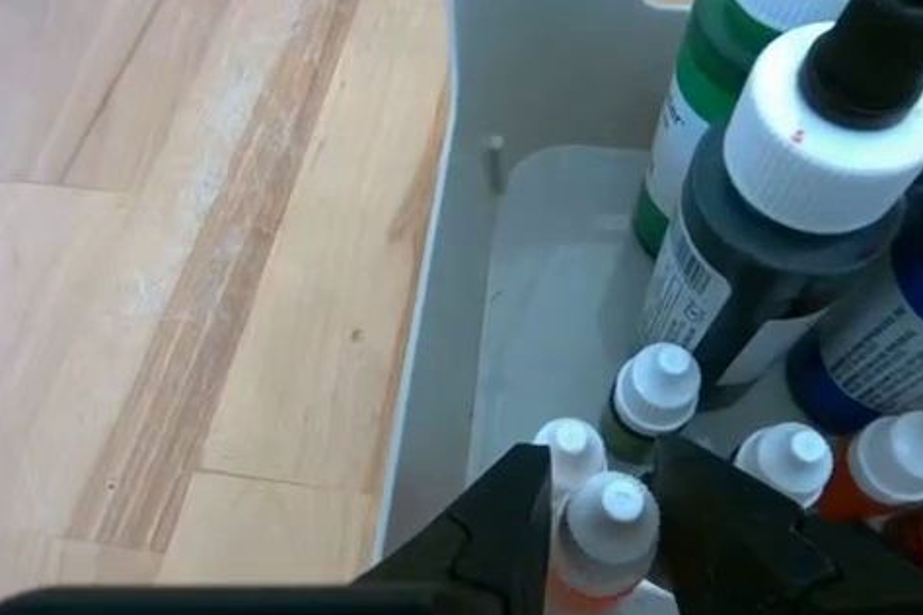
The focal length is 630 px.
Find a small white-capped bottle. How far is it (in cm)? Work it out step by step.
Location: (783, 454)
Opposite edges: (751, 434), (828, 480)
Apparent span = √((828 − 751)² + (480 − 434)²) = 90 px
Real span ≈ 1.6 cm
Depth = focal length × real span ÷ apparent span = 630 × 1.6 ÷ 90 = 11.2 cm
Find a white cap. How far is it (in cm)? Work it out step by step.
Location: (822, 174)
Opposite edges: (740, 96), (919, 172)
Apparent span = √((919 − 740)² + (172 − 96)²) = 194 px
Real span ≈ 2.7 cm
Depth = focal length × real span ÷ apparent span = 630 × 2.7 ÷ 194 = 8.8 cm
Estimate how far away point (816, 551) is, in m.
0.07
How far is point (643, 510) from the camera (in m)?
0.09
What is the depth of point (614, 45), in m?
0.17
